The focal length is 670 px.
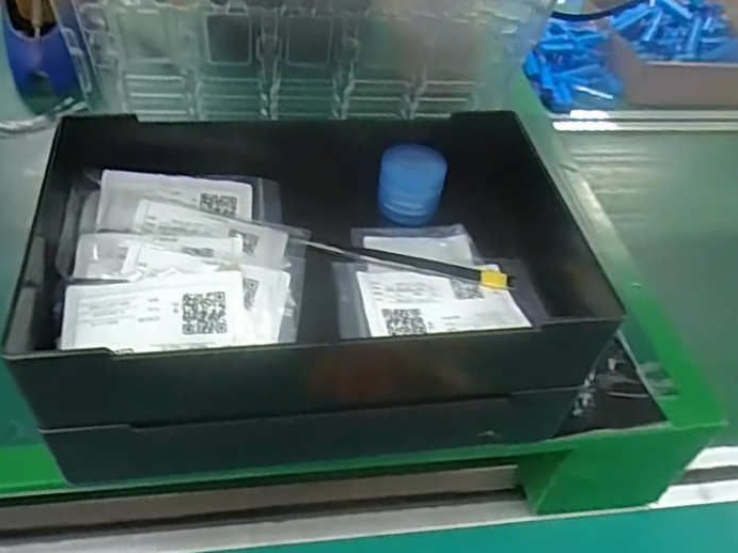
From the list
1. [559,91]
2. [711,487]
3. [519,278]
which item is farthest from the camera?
[559,91]

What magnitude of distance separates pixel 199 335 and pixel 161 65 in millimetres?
164

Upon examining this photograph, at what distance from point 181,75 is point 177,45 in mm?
22

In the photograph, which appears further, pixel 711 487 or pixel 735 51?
pixel 735 51

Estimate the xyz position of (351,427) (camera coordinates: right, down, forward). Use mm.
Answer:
(-9, 80, 357)

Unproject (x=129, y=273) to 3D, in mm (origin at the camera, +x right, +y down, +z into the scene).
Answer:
(-115, -1, 319)

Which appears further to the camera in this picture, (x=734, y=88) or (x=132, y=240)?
(x=734, y=88)

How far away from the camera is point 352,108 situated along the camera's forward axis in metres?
0.42

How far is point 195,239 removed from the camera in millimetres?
343

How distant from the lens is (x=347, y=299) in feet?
1.12

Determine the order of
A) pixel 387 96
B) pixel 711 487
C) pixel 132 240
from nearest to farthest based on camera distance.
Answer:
pixel 132 240, pixel 387 96, pixel 711 487

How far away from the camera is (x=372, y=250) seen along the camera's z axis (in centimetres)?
37.7

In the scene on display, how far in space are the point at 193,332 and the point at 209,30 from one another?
0.17m

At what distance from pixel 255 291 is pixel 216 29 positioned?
0.477 ft

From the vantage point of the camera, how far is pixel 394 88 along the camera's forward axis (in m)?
0.41

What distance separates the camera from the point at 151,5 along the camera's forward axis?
33.1 centimetres

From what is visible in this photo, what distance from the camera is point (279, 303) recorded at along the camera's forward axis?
0.32 m

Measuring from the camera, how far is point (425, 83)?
0.41 metres

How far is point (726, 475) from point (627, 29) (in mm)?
573

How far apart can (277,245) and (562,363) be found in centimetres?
15.7

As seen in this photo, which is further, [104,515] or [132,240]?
[104,515]

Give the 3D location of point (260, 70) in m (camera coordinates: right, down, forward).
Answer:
(-0.063, -0.119, 0.385)

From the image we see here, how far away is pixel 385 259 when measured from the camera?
1.223 feet
